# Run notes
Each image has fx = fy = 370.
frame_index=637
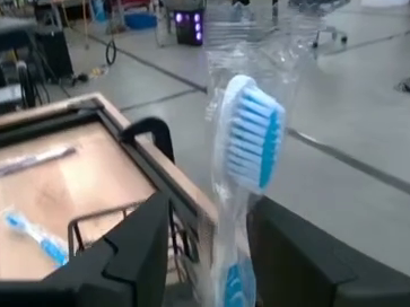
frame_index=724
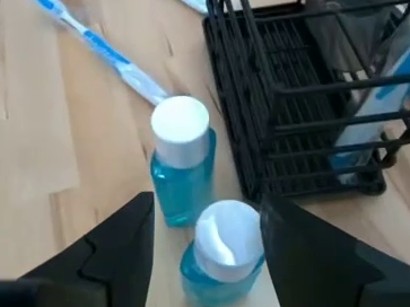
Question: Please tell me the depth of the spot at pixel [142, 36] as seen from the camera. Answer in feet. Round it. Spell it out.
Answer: One foot

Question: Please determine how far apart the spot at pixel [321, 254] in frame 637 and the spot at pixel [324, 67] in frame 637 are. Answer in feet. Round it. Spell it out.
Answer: Twelve feet

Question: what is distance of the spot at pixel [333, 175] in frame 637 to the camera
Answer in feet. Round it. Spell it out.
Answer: Six feet

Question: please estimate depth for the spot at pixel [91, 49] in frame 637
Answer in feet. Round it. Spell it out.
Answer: Seventeen feet

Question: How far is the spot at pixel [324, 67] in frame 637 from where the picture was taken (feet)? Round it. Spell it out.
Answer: Twelve feet

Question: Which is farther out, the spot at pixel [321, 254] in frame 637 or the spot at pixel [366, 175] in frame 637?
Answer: The spot at pixel [366, 175] in frame 637

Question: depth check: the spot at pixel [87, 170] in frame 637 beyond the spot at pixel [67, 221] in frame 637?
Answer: Yes

